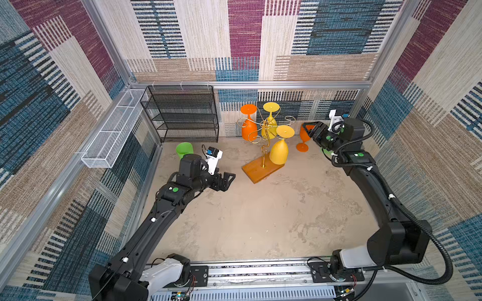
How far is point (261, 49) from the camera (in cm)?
86.1
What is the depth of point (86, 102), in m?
0.700
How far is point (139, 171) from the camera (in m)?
1.041
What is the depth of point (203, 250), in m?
0.812
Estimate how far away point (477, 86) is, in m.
0.540
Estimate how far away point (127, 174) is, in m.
0.931
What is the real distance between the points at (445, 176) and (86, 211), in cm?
124.4
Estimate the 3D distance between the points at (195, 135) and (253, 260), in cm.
81.3
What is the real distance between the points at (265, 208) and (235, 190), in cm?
18.4
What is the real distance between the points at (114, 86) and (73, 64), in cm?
22.0
